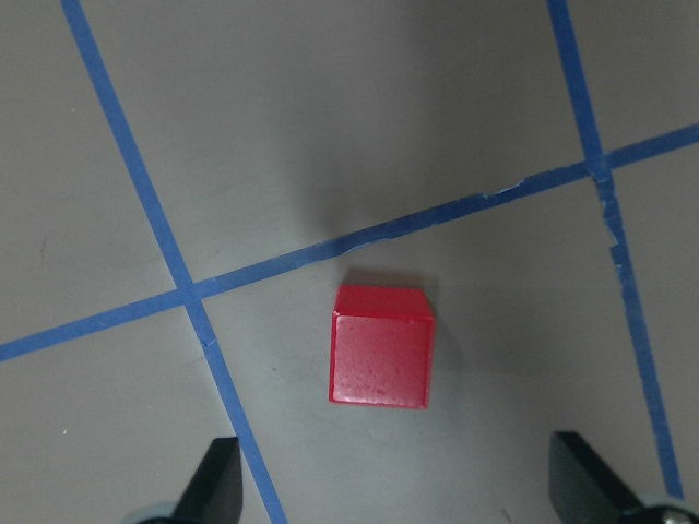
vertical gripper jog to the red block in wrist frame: Up: 0.020 meters
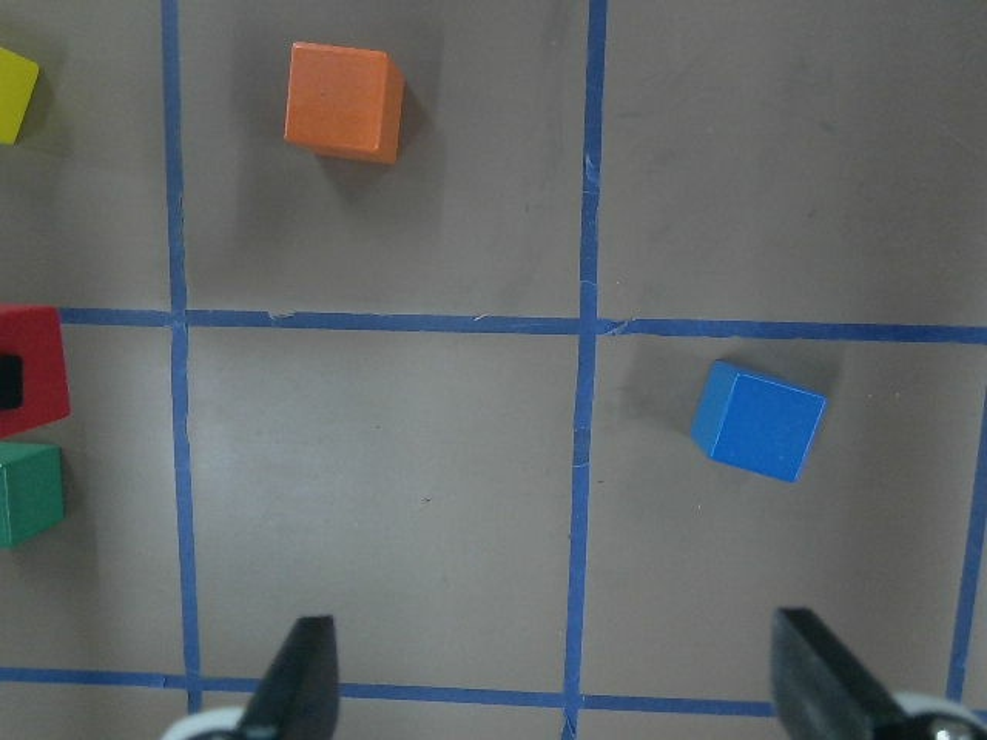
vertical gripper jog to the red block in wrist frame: Up: 0.063 meters
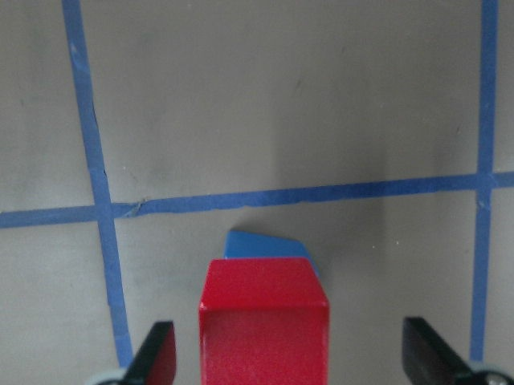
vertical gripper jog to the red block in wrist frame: Up: 0.017 meters
